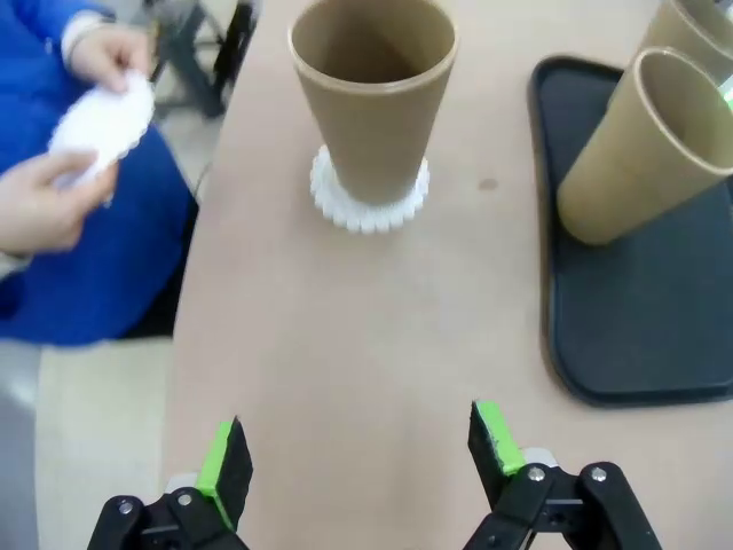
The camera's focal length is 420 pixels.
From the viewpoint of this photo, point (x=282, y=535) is 10.5 inches away.
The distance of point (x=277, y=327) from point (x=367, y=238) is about 3.7 inches.
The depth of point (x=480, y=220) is 12.6 inches.
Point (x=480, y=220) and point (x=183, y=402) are 10.8 inches apart.
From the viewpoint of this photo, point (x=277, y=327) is 12.0 inches away.
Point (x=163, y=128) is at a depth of 54.4 inches.
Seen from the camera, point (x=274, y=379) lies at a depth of 11.6 inches.
